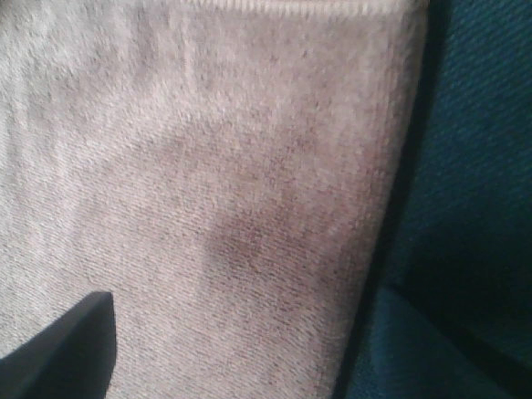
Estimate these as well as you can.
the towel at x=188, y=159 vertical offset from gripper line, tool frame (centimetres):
3.3 up
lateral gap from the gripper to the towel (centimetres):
1.6 to the left
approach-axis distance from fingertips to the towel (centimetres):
4.1
